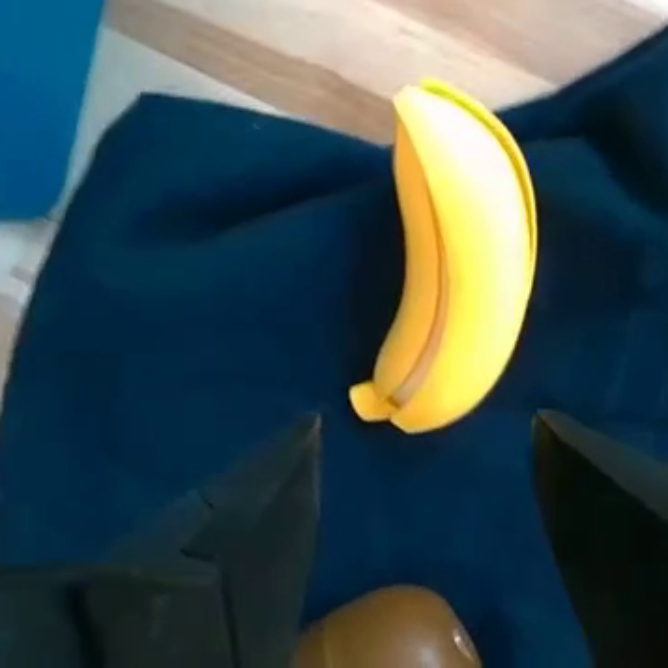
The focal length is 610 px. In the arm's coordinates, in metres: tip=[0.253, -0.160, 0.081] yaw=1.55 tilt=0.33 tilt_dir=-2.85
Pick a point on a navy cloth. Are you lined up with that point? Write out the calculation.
Navy cloth: at (212, 305)
Spot straight below the gripper: (438, 391)
Error right in the picture ≈ -0.067 m
Error up in the picture ≈ 0.024 m
Picture right, in the arm's axes = (cos(yaw), sin(yaw)) = (cos(1.55), sin(1.55)) = (0.021, 1.000)
Picture up, in the arm's axes = (-sin(yaw), cos(yaw)) = (-1.000, 0.021)
Move = error right * picture right + error up * picture up = -0.067 * (0.021, 1.000) + 0.024 * (-1.000, 0.021) = (-0.025, -0.066) m
Target = tip + move = (0.253, -0.160) + (-0.025, -0.066) = (0.228, -0.226) m
Distance to move = sqrt((-0.025)^2 + (-0.066)^2) = 0.071 m
Lined up (within 0.02 m)? 0.071 >= 0.02, so no
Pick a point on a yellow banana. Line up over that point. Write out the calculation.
Yellow banana: at (463, 180)
Spot straight below the gripper: (438, 391)
Error right in the picture ≈ 0.006 m
Error up in the picture ≈ 0.054 m
Picture right, in the arm's axes = (cos(yaw), sin(yaw)) = (cos(1.55), sin(1.55)) = (0.021, 1.000)
Picture up, in the arm's axes = (-sin(yaw), cos(yaw)) = (-1.000, 0.021)
Move = error right * picture right + error up * picture up = 0.006 * (0.021, 1.000) + 0.054 * (-1.000, 0.021) = (-0.054, 0.007) m
Target = tip + move = (0.253, -0.160) + (-0.054, 0.007) = (0.199, -0.153) m
Distance to move = sqrt((-0.054)^2 + 0.007^2) = 0.054 m
Lined up to begin with (within 0.02 m)? 0.054 >= 0.02, so no
